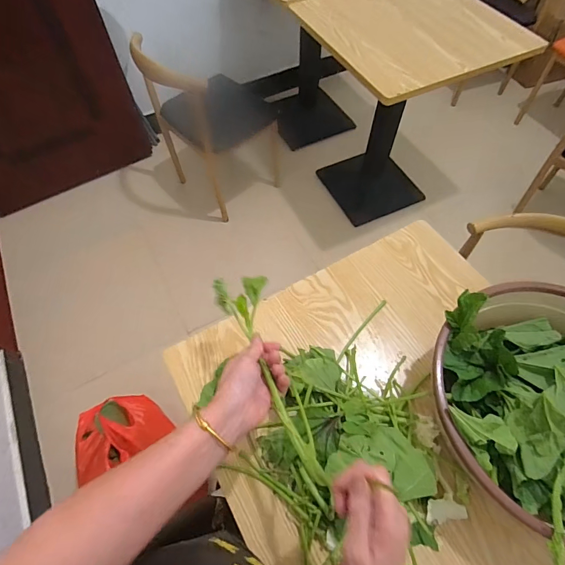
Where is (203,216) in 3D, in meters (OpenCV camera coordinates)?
(-0.356, -0.297, 1.672)

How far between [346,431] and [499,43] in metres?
1.207

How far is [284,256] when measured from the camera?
166.8 centimetres

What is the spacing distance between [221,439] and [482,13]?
1512mm

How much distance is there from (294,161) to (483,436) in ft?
5.124

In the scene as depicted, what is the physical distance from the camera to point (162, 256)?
1643mm

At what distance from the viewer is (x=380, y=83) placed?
101.1 cm

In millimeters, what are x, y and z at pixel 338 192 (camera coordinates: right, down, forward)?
(262, -420, 1712)

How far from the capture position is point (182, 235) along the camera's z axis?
5.462 ft

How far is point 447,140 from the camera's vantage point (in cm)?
208.0

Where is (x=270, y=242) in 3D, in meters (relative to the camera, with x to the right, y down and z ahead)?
(-0.054, -0.183, 1.682)

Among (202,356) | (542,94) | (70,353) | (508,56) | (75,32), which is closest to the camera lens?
(202,356)

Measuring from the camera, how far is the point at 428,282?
71.0cm

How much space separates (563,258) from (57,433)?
7.051ft

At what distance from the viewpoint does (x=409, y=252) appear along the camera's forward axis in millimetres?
740

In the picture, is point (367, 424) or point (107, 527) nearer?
point (107, 527)

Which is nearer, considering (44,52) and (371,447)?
(371,447)

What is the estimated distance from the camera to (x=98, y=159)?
169.6cm

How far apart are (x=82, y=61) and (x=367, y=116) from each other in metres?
1.324

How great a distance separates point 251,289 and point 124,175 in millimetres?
1355

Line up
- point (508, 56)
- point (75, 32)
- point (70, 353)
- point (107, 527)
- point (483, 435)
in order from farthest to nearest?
point (70, 353) → point (75, 32) → point (508, 56) → point (483, 435) → point (107, 527)

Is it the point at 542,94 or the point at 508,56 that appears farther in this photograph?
the point at 542,94

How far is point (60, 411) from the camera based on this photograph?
1.459 metres
